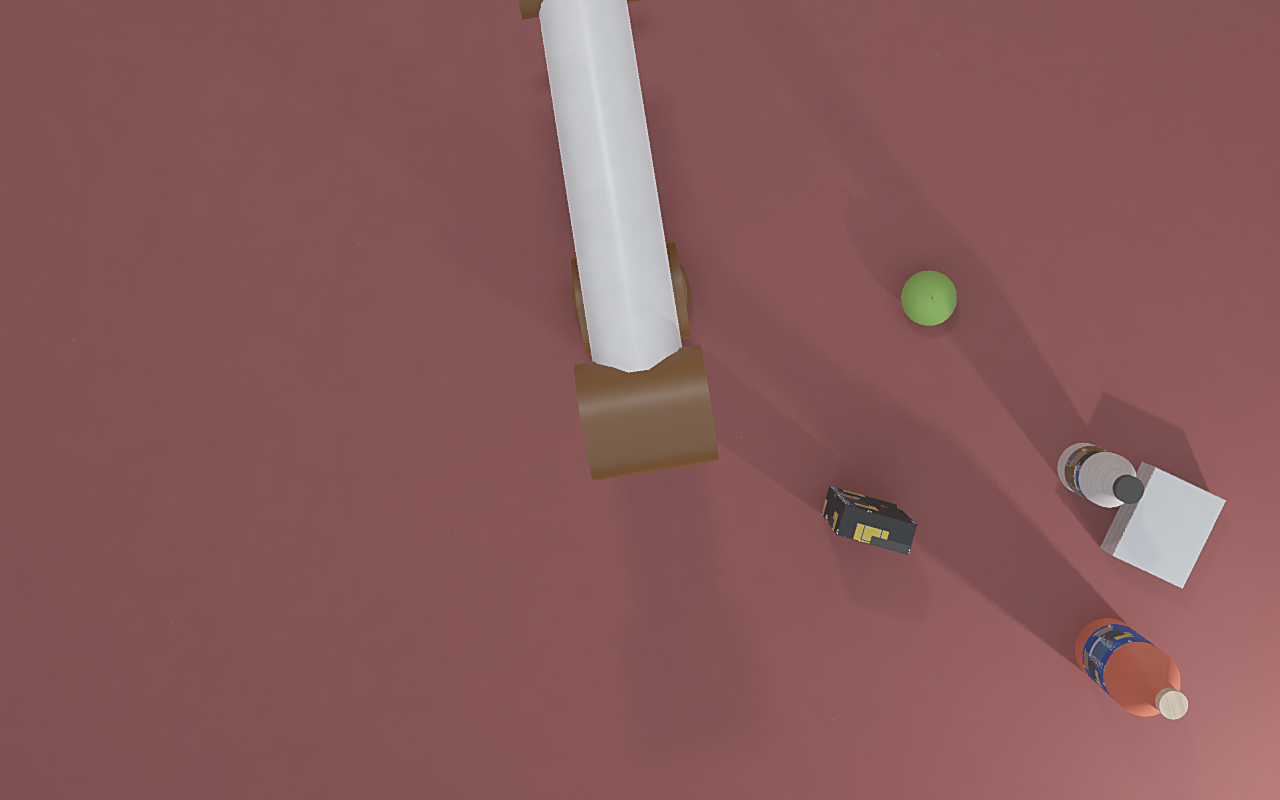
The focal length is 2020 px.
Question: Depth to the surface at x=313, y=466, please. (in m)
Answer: about 2.4 m

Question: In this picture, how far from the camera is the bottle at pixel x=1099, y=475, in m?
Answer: about 2.2 m

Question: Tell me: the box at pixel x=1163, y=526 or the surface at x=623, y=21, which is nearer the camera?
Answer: the surface at x=623, y=21

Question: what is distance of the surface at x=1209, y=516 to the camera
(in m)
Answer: about 2.3 m

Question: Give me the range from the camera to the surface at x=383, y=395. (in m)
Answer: about 2.4 m

